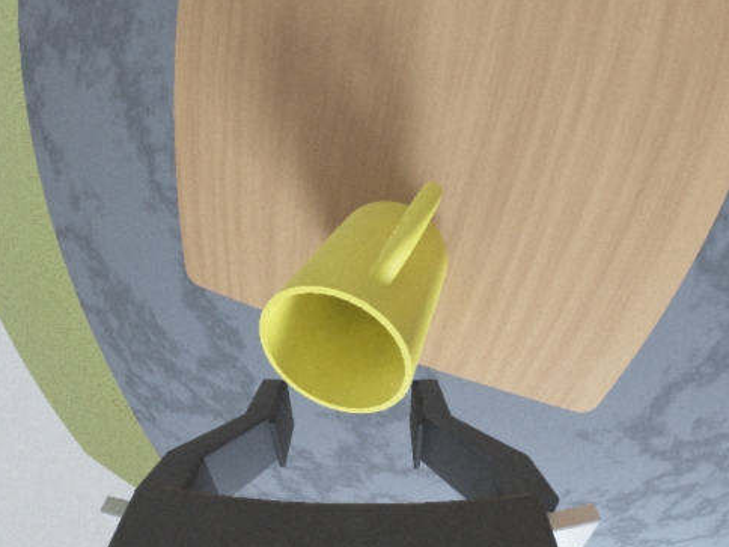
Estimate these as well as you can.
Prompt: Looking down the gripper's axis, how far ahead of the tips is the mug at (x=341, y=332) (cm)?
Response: 9.8 centimeters in the pointing direction.

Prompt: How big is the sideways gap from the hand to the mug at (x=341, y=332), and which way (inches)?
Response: Looks like 0.5 inches to the left.

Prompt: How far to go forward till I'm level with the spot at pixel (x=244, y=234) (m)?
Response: Roughly 0.166 meters ahead of the tips.

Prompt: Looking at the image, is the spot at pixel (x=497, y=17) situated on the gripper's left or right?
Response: Right for the spot at pixel (x=497, y=17).

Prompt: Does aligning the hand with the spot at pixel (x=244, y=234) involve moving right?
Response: Nope

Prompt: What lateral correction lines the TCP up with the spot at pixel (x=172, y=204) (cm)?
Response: Looks like 15.3 centimeters to the left.

